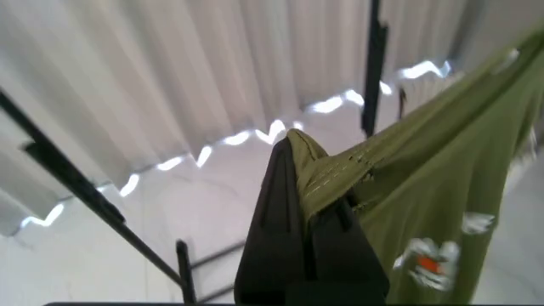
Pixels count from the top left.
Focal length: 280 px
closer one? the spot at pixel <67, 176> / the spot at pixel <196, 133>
The nearer one is the spot at pixel <67, 176>.

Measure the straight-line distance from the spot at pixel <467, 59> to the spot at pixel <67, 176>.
They're about 1.71 m apart.

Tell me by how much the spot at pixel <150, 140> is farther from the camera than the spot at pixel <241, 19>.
0.25 m more distance.

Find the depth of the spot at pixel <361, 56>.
Depth: 1.44 m.

